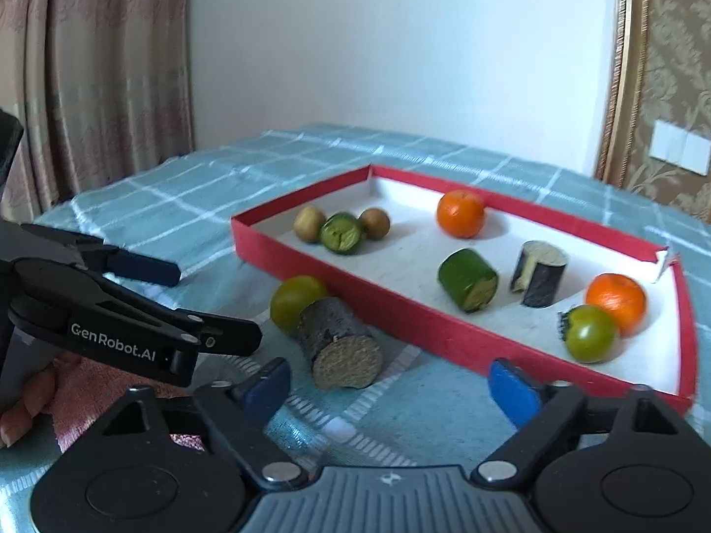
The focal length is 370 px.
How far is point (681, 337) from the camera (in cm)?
17.6
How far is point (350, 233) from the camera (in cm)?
26.9
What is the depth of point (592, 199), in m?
0.455
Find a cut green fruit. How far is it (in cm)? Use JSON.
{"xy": [468, 279], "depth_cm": 21.2}
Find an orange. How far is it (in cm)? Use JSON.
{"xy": [619, 295], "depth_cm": 19.9}
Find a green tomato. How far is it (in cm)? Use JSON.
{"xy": [589, 330], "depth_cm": 17.8}
